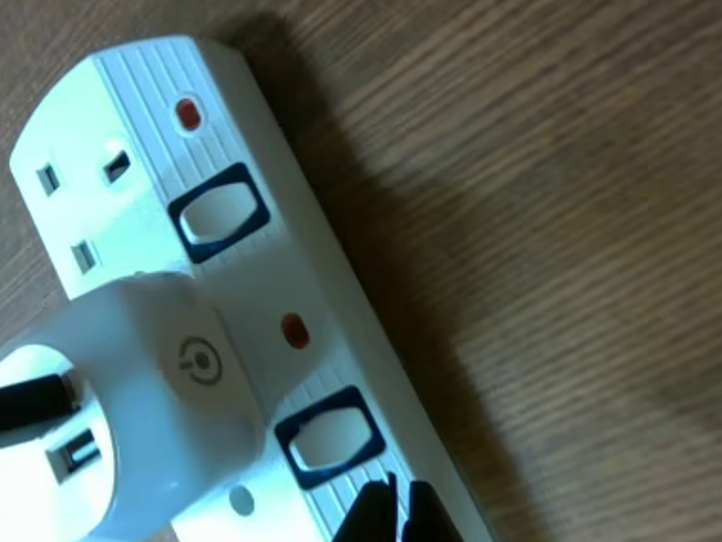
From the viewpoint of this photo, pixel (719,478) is 11.0 centimeters away.
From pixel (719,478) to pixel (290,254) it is 9.5 centimeters.
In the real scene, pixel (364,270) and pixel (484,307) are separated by 3.0 centimeters, point to point.
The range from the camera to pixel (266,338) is 13.2 centimeters.
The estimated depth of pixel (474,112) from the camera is 12.8 centimeters.
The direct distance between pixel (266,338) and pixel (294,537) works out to 4.3 centimeters.
